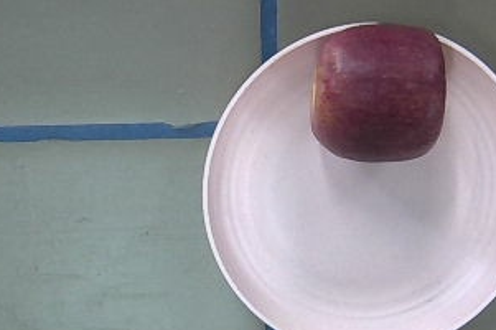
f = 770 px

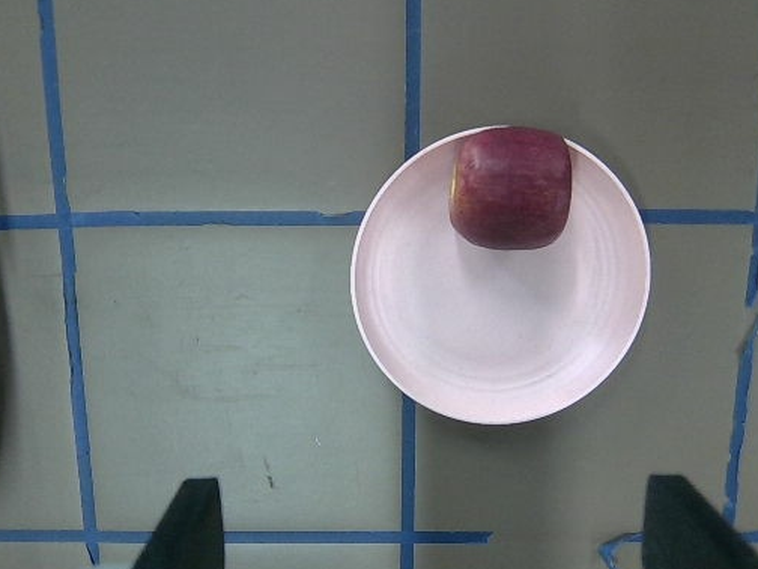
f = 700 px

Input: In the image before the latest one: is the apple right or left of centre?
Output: Right
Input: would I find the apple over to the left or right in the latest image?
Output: Right
